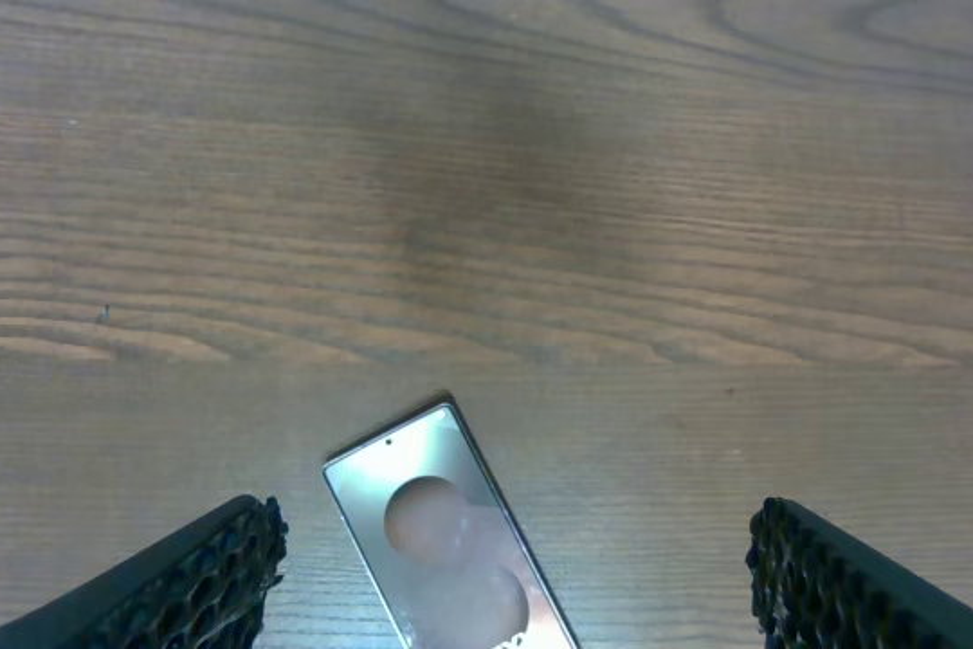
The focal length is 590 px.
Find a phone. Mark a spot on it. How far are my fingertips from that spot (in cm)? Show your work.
Where the fingertips would meet: pixel (512, 532), depth ≈ 9.5 cm
Phone: pixel (451, 566), depth ≈ 31.4 cm
Ahead = object depth − fingertip depth = 31.4 − 9.5 = 21.9 cm
Right of the fingertips ≈ -3.5 cm
Down from the fingertips ≈ 9.6 cm
Total distance = √(ahead² + right² + down²) = √(21.9² + (-3.5)² + 9.6²) = 24.2 cm
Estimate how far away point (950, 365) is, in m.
0.378
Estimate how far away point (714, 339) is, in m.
0.358
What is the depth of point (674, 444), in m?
0.343
